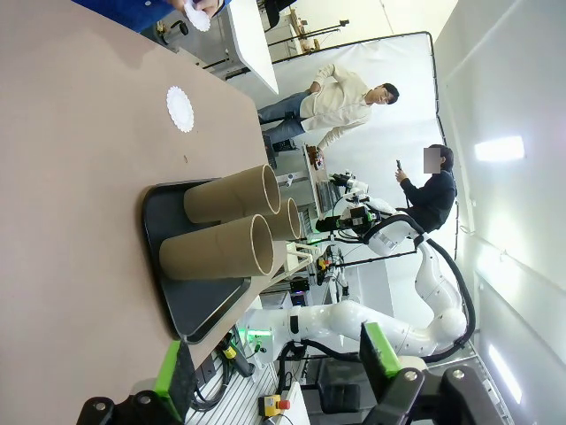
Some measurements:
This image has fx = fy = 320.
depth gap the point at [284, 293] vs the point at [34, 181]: 2189 mm.
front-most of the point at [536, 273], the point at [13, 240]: The point at [13, 240].
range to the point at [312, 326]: 974 mm.
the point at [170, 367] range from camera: 103 mm.
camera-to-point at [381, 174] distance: 3255 mm.
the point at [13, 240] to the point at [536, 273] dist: 3267 mm.
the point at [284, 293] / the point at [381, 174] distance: 1669 mm.
